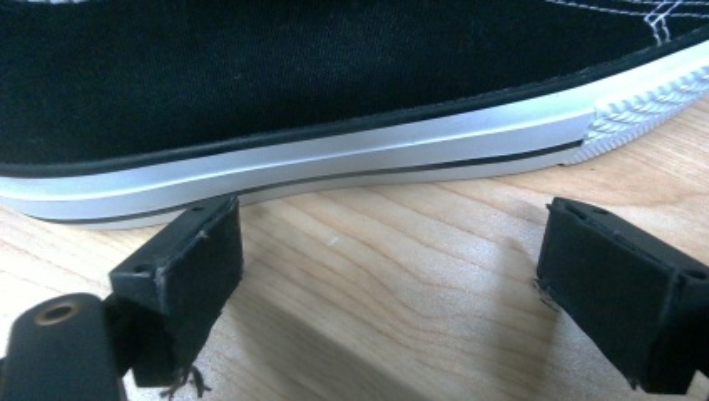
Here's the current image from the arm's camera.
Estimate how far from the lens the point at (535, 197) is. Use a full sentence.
The distance between the camera and the point at (535, 197) comes out to 0.111 m.
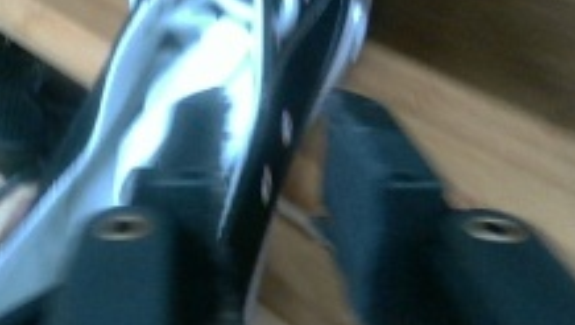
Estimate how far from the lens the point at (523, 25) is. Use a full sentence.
The distance between the camera and the point at (523, 25) comes out to 0.260 m.
